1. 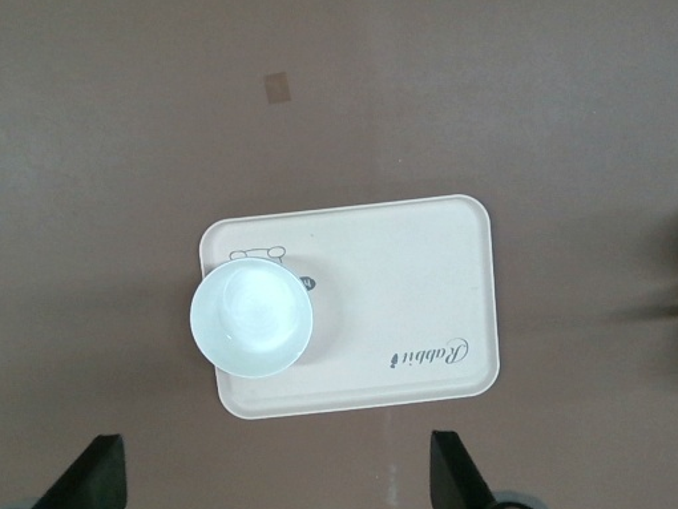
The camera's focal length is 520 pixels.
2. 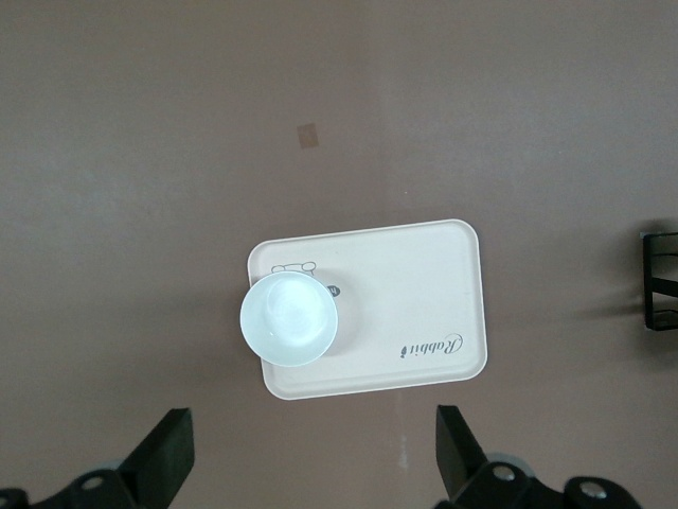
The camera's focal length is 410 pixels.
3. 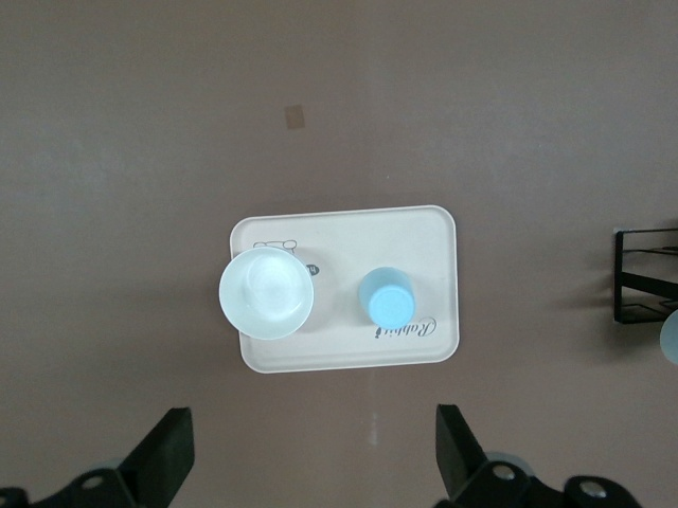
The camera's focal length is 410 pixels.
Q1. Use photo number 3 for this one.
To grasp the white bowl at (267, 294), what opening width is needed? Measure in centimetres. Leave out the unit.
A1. 11.9

